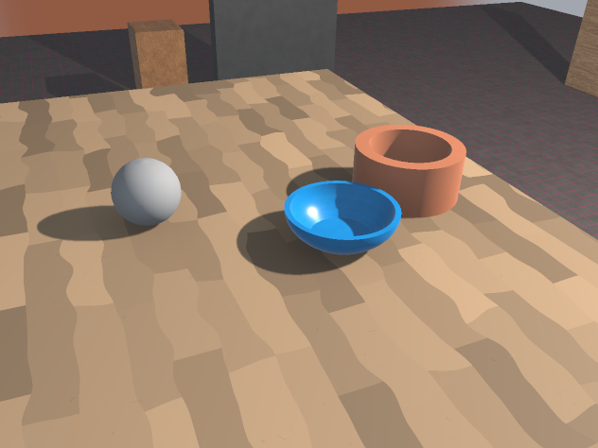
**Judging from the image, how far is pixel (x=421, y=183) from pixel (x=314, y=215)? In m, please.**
0.096

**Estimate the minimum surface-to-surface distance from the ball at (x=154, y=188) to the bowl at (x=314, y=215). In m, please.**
0.089

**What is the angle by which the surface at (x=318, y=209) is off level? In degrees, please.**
45

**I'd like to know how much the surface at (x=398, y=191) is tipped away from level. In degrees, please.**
90

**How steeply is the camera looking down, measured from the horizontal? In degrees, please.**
32

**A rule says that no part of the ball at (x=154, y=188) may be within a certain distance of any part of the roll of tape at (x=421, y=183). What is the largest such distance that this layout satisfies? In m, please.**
0.160

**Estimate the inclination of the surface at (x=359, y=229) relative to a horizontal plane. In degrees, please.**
0

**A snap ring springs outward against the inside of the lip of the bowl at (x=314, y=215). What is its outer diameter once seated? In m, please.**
0.085

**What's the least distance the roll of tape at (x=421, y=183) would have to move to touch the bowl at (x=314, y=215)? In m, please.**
0.010

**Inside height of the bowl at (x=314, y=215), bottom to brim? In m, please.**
0.025

